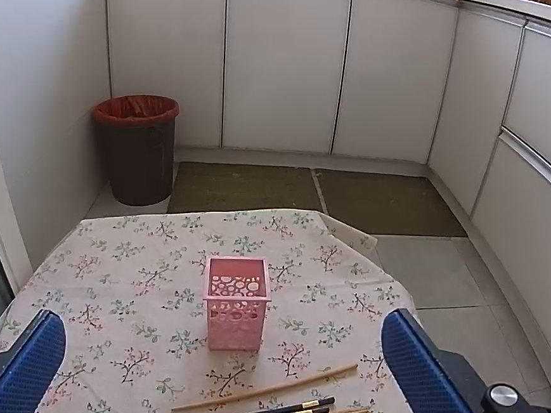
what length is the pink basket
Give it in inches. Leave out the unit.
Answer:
4.7
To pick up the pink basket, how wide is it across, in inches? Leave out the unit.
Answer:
2.7
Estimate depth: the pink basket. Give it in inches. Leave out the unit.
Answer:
17.7
